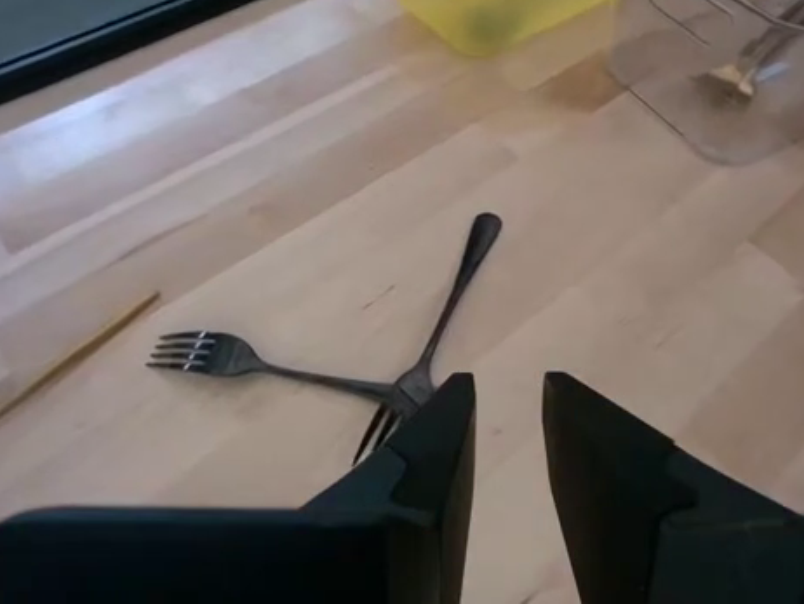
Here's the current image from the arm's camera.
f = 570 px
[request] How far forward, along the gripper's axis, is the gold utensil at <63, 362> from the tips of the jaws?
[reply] 17 cm ahead.
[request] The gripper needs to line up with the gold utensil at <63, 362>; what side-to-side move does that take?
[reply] 22 cm to the left or so.
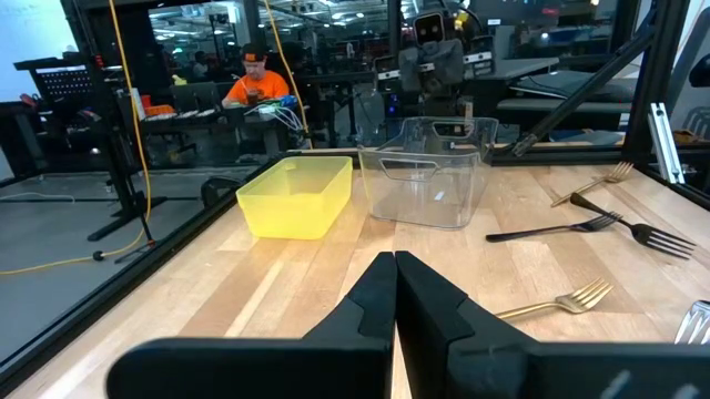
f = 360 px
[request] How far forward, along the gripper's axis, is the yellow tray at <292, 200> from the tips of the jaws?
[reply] 34 cm ahead.
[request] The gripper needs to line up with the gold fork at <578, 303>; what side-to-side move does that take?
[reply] 20 cm to the right or so.
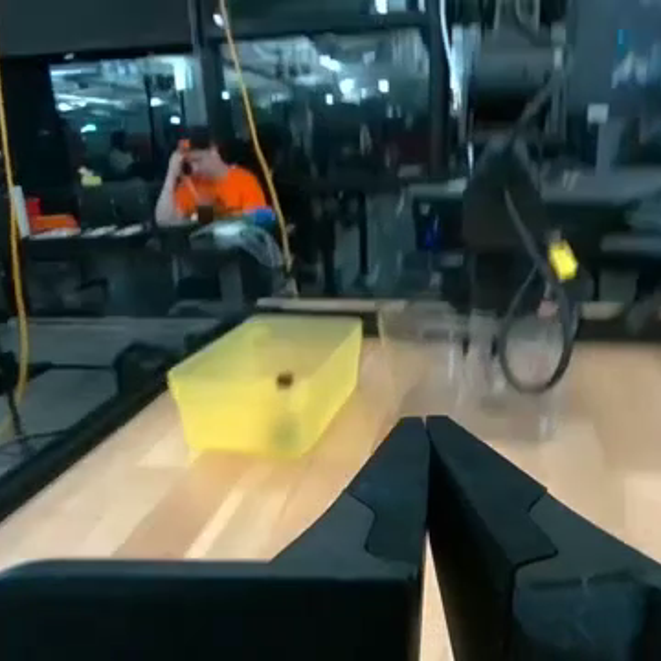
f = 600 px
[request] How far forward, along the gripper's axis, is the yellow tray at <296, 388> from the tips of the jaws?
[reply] 33 cm ahead.
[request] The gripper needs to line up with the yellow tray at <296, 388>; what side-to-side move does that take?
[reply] 7 cm to the left or so.
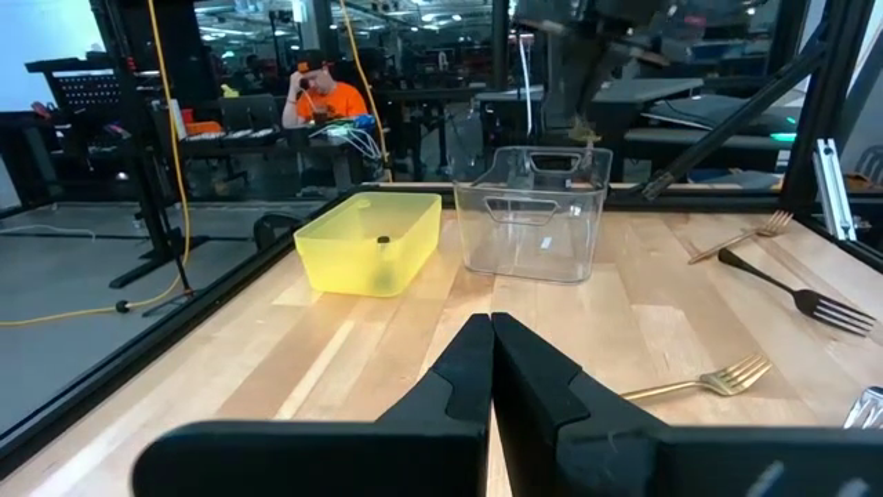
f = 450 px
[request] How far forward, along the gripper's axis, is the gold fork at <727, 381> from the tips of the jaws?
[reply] 19 cm ahead.
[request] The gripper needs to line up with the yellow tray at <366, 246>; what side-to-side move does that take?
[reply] 9 cm to the left or so.
